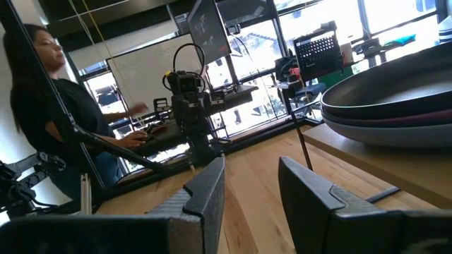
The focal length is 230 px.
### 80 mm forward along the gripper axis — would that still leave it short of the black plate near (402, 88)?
yes

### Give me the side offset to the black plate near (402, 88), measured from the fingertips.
0.206 m right

